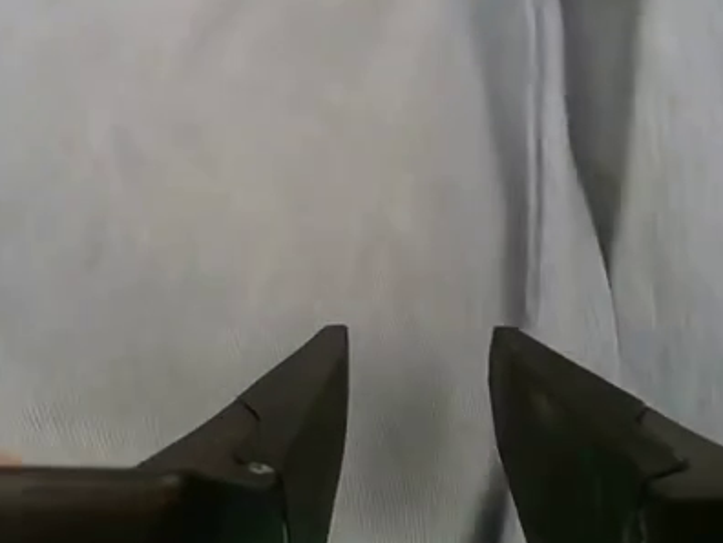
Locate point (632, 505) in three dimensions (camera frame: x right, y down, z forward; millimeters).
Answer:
(27, 23, 60)

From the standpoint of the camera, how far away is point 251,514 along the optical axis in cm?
4.9

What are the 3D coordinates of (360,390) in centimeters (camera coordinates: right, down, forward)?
(0.0, 2.9, 14.7)

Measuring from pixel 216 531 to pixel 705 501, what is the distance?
4.0 cm

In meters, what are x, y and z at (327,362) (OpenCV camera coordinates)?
(-0.005, 0.014, 0.088)

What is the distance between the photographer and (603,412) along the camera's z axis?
2.84 inches

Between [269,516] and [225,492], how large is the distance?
0.01m

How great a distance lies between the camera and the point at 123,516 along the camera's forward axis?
35 millimetres

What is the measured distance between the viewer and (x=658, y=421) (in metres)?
0.07

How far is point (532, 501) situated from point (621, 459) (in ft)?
0.09

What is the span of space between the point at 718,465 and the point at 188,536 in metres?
0.05

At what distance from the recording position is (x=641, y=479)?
59 millimetres

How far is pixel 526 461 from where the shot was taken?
3.43 inches

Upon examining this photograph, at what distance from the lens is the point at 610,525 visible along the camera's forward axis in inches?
2.54

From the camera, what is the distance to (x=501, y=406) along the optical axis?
0.10 m

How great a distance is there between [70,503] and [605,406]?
0.06m

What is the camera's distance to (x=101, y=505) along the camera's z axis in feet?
0.12
